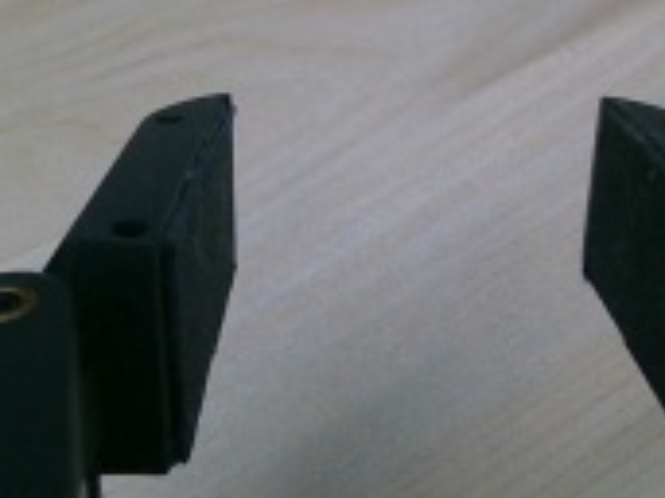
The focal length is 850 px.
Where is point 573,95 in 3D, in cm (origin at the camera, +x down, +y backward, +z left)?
(-3.2, -17.0, -5.0)

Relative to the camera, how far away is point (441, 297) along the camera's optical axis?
0.15 m

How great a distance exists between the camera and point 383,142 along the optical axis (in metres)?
0.17

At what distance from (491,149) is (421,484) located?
0.07 meters

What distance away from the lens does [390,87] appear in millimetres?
171

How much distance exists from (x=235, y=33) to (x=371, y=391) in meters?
0.08

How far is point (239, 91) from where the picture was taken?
0.560 feet

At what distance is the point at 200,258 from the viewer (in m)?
0.09

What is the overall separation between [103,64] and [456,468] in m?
0.11

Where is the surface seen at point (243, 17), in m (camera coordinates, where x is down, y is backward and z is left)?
(-0.050, -0.181, 0.019)

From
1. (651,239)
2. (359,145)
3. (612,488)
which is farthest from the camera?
(359,145)

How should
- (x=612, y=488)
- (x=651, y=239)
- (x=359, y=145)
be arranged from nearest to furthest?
(x=651, y=239)
(x=612, y=488)
(x=359, y=145)

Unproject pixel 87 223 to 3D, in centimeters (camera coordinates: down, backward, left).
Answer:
(-0.2, -7.9, 2.3)

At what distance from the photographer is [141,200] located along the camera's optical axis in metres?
0.08

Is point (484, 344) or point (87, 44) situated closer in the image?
point (484, 344)

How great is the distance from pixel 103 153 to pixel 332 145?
0.04 metres

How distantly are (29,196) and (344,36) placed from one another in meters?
0.07

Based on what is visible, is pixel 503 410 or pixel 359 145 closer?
pixel 503 410

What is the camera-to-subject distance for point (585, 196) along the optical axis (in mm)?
159

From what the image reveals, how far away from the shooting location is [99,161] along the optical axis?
0.16 metres

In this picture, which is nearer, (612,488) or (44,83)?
(612,488)

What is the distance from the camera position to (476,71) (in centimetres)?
17.3

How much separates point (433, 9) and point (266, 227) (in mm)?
65
